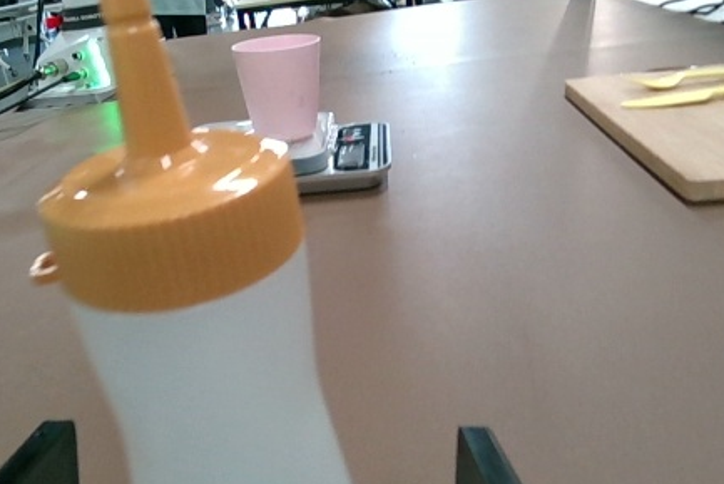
the orange cap horizontal side vs hand = left
axial distance tip to the pink cup = 15.2 inches
the orange cap offset above or below gripper aim (wrist camera) = 2.5 inches up
hand-cam up/down offset from the tool axis to the pink cup = 5.0 inches up
